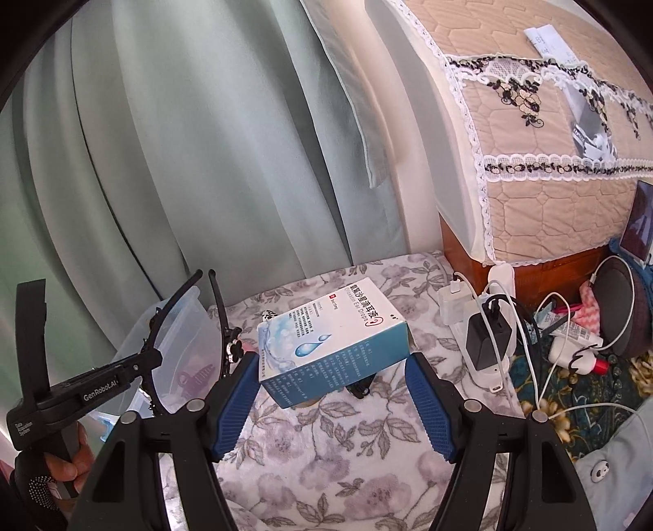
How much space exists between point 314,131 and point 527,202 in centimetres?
37.0

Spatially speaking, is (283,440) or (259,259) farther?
(259,259)

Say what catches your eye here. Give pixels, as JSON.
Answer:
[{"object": "quilted beige cover", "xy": [551, 163]}]

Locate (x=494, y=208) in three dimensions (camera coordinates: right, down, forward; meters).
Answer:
(0.221, -0.107, 0.274)

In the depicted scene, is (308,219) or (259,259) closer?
(308,219)

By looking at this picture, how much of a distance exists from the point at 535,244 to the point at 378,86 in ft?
1.268

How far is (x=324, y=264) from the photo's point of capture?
0.572m

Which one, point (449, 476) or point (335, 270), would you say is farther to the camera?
point (335, 270)

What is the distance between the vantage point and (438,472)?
0.203m

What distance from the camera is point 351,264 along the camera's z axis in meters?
0.581

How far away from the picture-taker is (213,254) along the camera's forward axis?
53.6cm

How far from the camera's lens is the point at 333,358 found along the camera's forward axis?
103 millimetres

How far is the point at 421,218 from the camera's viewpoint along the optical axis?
1.693 ft

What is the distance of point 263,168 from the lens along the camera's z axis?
40.9 centimetres

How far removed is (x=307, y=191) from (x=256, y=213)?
0.406ft

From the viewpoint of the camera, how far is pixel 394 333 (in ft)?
0.338

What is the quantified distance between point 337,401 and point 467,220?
12.46 inches

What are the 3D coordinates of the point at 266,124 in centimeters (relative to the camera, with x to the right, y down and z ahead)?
(-11.2, -28.0, 35.5)
